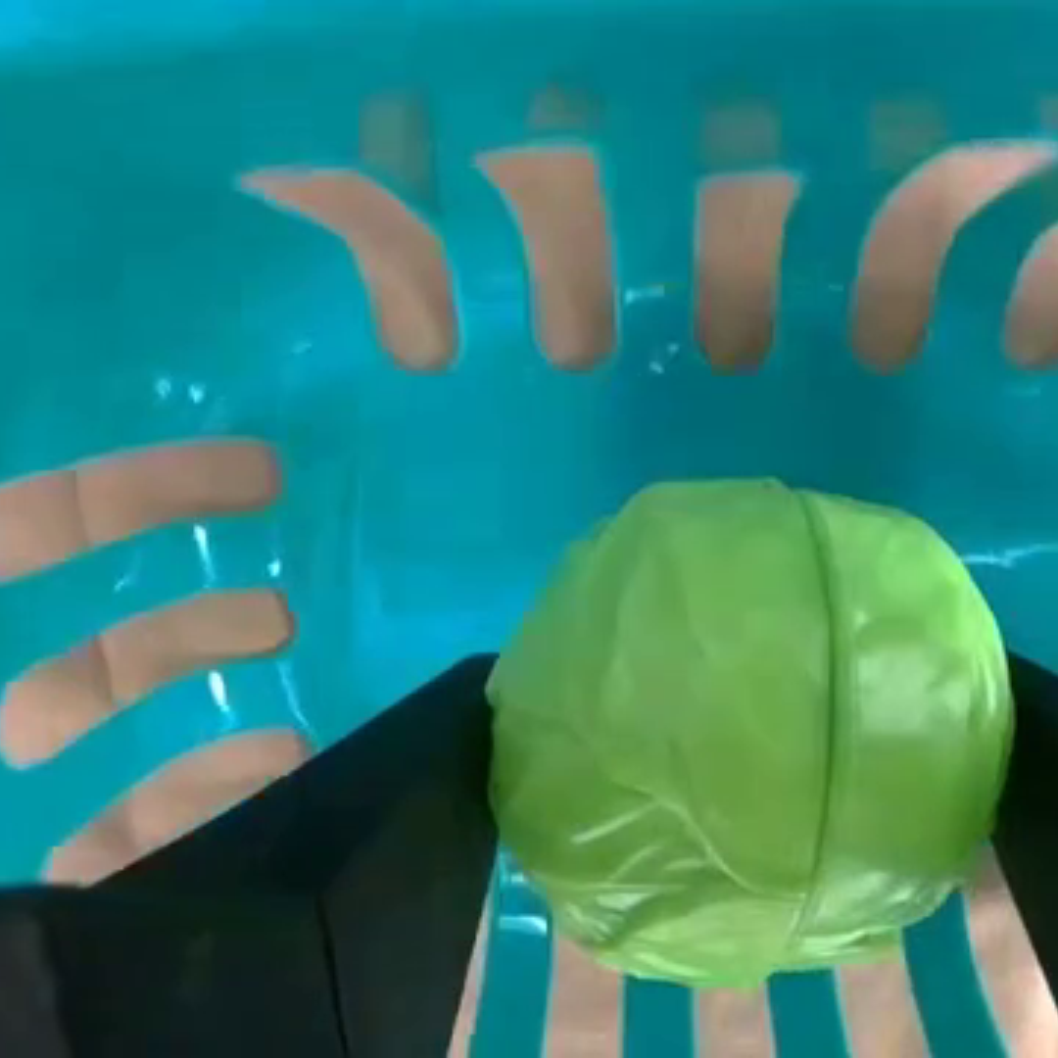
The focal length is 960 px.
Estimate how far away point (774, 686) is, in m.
0.078
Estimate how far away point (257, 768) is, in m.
0.175
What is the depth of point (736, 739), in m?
0.078
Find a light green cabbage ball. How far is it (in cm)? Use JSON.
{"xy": [750, 730], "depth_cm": 7.8}
